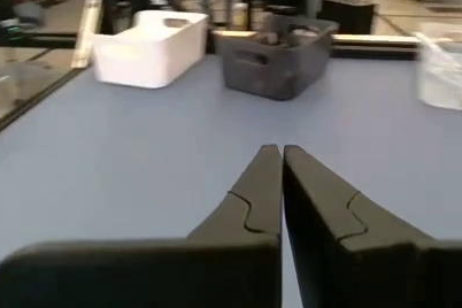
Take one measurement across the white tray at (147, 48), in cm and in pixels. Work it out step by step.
True size ≈ 20.2 cm
Edges: (92, 49), (205, 49)
Apparent size = 205 − 92 = 113 px
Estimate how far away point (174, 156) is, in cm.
41.4
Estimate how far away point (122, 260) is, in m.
0.035
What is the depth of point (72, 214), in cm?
32.8
